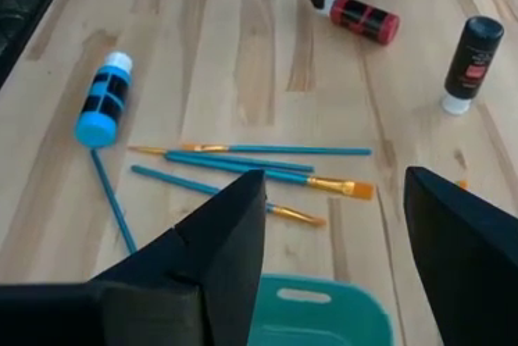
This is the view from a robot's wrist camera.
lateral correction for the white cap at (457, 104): Right.
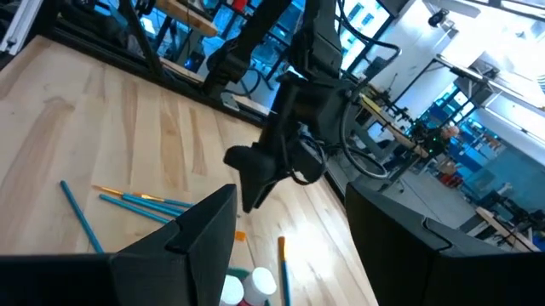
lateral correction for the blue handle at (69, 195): Left.
